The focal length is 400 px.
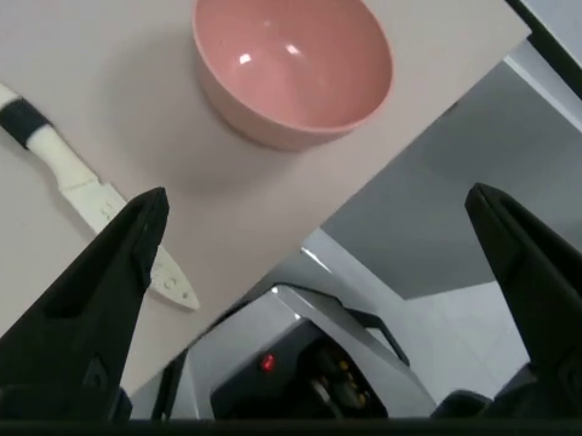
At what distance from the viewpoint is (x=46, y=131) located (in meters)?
0.27

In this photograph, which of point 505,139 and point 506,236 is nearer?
point 506,236

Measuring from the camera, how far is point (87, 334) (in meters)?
0.07

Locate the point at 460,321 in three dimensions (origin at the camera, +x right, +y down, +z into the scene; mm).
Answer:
(548, 335, 1263)

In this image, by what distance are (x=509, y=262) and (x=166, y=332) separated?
0.712ft

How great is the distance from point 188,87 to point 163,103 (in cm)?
2.6

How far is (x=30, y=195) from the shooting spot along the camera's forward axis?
259 millimetres

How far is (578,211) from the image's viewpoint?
592 mm

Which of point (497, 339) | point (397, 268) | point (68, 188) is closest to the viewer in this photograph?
point (68, 188)

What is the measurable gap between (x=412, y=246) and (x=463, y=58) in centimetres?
51.8

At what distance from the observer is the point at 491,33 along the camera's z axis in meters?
0.48

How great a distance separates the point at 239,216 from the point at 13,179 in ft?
0.50

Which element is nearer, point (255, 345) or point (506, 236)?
point (506, 236)

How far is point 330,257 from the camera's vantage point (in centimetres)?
115.0

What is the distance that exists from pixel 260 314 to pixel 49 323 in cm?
100.7

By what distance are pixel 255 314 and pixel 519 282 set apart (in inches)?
39.02

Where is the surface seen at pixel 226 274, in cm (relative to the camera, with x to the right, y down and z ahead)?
(-4.6, 4.0, 28.2)

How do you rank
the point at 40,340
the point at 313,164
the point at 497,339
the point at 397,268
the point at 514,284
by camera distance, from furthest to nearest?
the point at 497,339 > the point at 397,268 > the point at 313,164 > the point at 514,284 > the point at 40,340

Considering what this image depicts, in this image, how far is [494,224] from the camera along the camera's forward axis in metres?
0.11

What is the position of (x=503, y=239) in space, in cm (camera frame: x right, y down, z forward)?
(5.7, 0.6, 10.5)

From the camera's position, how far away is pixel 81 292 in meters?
0.09

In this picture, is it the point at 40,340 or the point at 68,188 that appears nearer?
the point at 40,340

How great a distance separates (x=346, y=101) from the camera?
1.033ft
